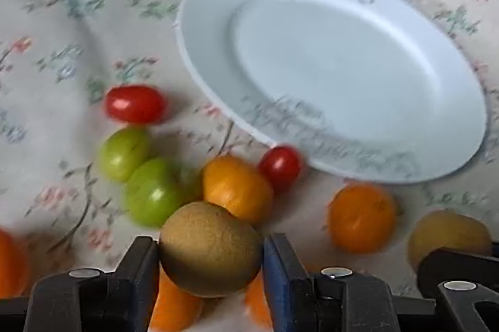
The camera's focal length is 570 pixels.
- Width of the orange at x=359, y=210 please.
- 3.2 cm
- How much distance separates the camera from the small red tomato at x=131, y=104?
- 27.8 cm
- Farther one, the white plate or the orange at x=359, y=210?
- the white plate
